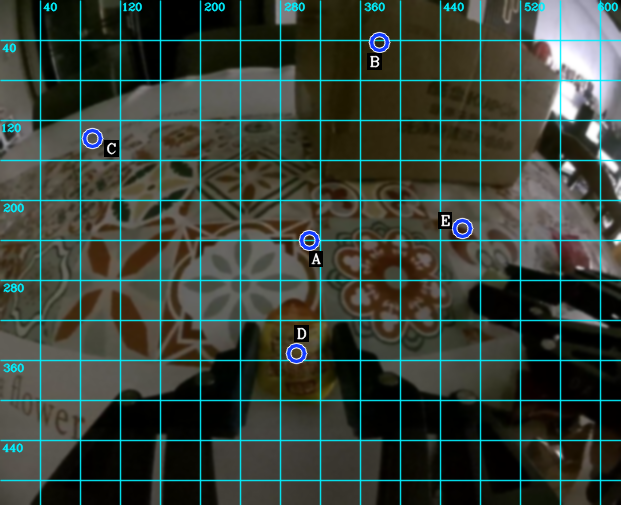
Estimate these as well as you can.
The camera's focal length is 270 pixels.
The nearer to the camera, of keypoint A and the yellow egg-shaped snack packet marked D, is the yellow egg-shaped snack packet marked D.
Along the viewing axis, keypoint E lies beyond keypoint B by 7.0 cm.
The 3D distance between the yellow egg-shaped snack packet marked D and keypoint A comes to 7.9 cm.
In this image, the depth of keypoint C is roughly 27.8 cm.
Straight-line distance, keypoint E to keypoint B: 14.5 cm.
